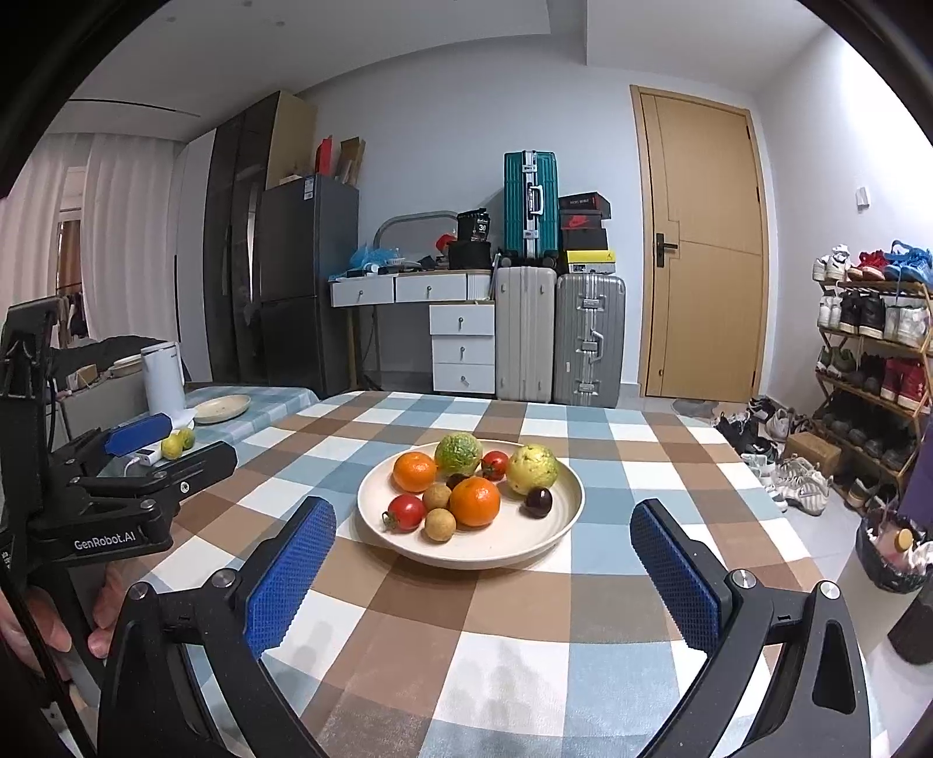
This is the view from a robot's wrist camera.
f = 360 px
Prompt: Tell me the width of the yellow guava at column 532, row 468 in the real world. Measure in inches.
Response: 1.9 in

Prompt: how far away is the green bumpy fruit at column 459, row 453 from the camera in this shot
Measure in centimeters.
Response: 35.1 cm

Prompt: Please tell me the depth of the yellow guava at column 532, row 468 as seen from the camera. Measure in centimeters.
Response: 31.6 cm

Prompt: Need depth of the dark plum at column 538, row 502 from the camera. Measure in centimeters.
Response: 29.8 cm

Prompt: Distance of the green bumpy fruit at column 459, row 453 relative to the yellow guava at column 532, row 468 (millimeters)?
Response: 77 mm

